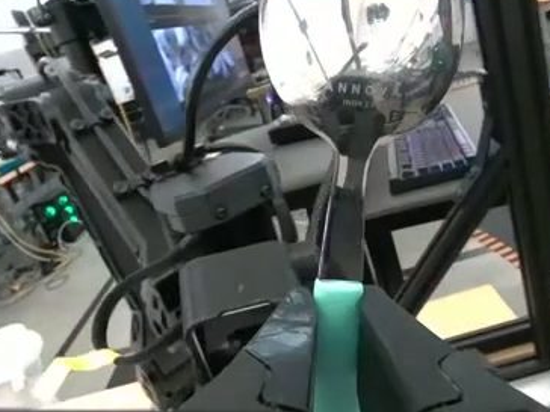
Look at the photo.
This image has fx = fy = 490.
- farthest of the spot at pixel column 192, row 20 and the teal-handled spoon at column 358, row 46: The spot at pixel column 192, row 20
